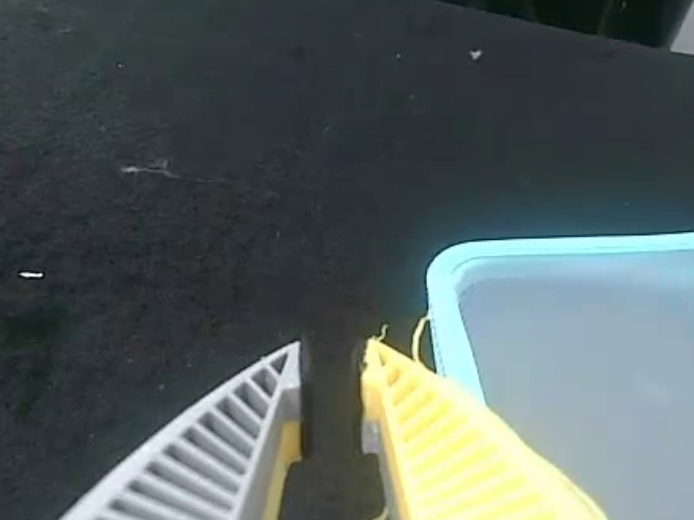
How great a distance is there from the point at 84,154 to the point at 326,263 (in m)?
0.121

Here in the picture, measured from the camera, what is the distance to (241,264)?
0.282 meters

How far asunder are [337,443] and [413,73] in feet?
0.749

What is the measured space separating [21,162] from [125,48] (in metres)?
0.100

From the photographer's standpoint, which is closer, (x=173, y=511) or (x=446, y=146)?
(x=173, y=511)

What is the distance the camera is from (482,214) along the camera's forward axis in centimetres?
31.4

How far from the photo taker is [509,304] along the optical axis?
283mm

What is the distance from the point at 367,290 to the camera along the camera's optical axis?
0.278m

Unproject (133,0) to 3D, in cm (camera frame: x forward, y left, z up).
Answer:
(41.9, 12.2, 14.8)

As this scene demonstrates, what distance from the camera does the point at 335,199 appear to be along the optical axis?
0.313m

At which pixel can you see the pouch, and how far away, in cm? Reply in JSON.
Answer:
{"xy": [644, 392], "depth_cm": 26.0}

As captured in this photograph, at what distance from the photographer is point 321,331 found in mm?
263

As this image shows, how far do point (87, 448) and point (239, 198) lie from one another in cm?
12.3

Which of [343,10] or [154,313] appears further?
[343,10]

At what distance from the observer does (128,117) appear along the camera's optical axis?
0.342 metres

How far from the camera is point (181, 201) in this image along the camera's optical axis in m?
0.305

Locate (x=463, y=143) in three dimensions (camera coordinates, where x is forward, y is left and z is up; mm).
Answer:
(349, -57, 57)

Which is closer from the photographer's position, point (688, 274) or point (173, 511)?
point (173, 511)
